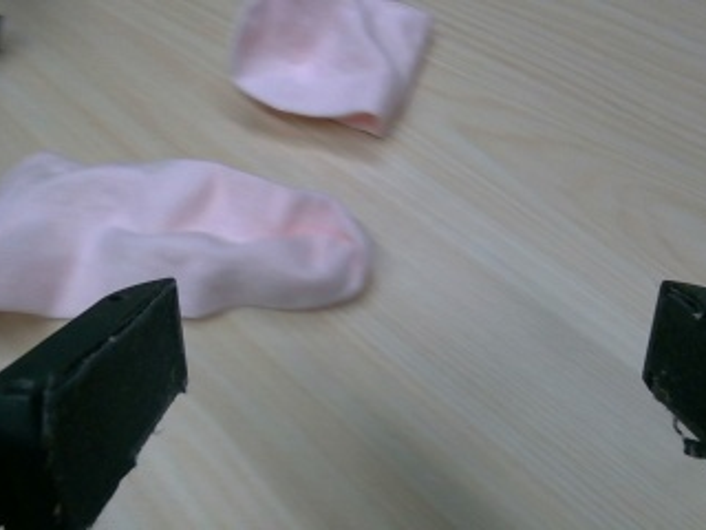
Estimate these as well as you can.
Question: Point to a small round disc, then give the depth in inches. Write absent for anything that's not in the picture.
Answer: absent

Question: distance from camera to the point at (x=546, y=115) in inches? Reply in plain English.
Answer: Roughly 8.8 inches from the viewpoint.

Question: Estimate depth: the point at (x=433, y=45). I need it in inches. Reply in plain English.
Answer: 9.9 inches.

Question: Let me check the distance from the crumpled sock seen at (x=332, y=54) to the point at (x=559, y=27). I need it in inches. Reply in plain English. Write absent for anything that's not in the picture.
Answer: That's roughly 5.0 inches.

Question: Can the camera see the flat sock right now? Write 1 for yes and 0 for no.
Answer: 1

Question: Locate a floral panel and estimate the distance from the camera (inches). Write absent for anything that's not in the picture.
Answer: absent

